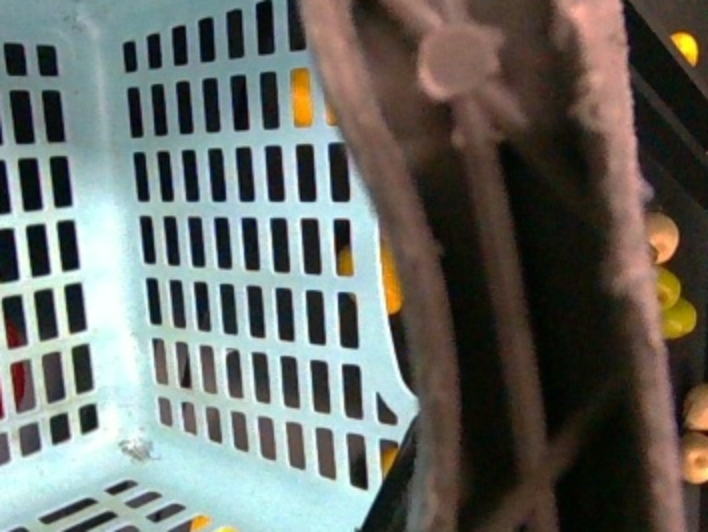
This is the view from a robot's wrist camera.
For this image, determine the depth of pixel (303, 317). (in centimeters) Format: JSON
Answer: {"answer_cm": 30.2}
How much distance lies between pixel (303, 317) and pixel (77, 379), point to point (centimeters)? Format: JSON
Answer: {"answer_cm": 11.5}
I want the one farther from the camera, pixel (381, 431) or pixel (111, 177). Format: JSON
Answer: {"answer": "pixel (111, 177)"}
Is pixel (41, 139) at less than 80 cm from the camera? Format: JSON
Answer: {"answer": true}
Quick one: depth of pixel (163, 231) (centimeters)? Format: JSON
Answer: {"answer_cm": 33.8}
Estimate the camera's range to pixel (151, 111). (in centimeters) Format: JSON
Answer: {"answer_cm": 32.7}
